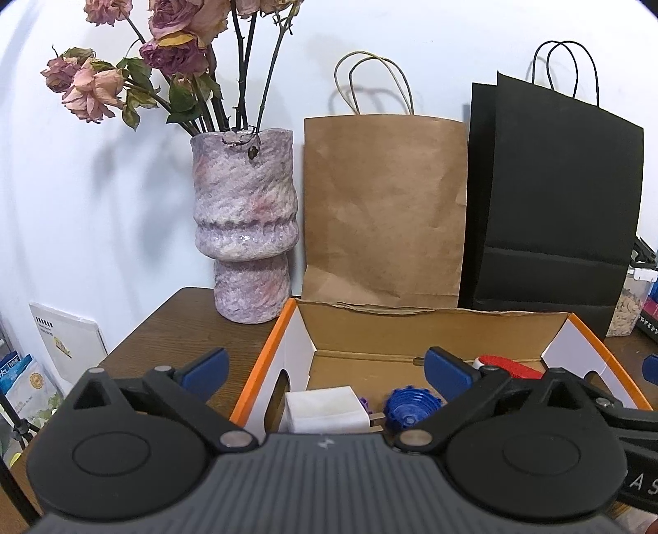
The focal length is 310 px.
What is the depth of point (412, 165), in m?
0.328
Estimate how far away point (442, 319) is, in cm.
29.6
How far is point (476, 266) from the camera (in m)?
0.322
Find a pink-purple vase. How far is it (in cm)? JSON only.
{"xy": [245, 208], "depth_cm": 31.2}
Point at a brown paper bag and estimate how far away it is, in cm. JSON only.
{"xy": [385, 180], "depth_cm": 34.1}
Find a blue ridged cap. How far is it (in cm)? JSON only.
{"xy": [410, 405], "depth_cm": 23.5}
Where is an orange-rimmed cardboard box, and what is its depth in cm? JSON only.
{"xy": [318, 345], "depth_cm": 32.5}
